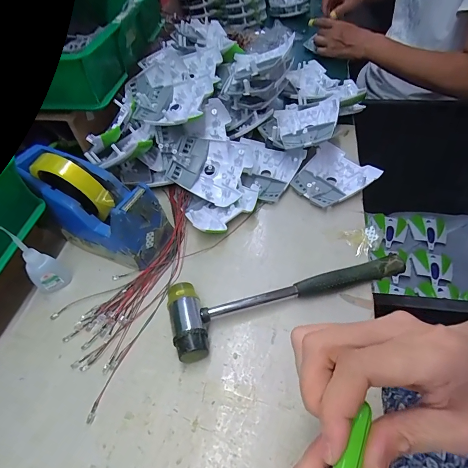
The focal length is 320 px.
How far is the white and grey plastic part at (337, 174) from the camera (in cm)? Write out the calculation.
Edge pixels: (320, 144), (375, 180)
Physical size ≈ 9.6 cm
Apparent size = sqrt((375 - 320)^2 + (180 - 144)^2) = 66 px
Distance from the camera = focal length * physical size / apparent size = 320 * 9.6 / 66 = 46.5 cm
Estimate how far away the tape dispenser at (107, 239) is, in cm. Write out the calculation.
Edge pixels: (15, 166), (172, 230)
Physical size ≈ 21.5 cm
Apparent size = sqrt((172 - 15)^2 + (230 - 166)^2) = 170 px
Distance from the camera = focal length * physical size / apparent size = 320 * 21.5 / 170 = 40.5 cm
